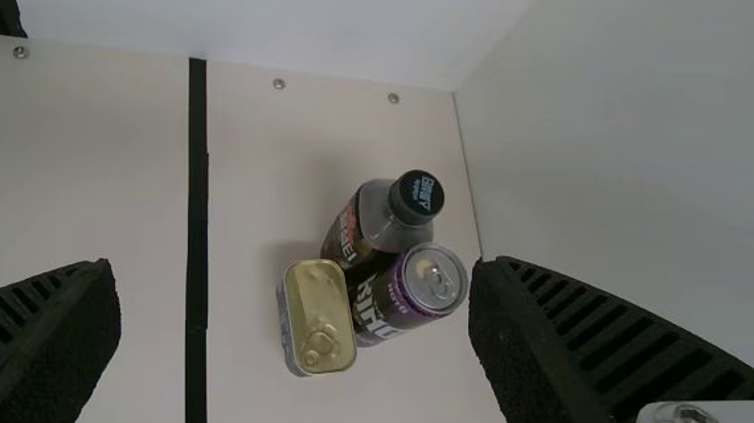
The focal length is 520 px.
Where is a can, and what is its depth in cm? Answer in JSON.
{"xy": [423, 287], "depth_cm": 37.8}
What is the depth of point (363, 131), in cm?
59.3
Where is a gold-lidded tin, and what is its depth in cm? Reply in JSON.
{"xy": [318, 329], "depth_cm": 44.8}
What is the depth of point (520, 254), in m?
0.53
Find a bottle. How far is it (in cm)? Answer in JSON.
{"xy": [388, 217], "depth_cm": 40.4}
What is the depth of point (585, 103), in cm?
45.2
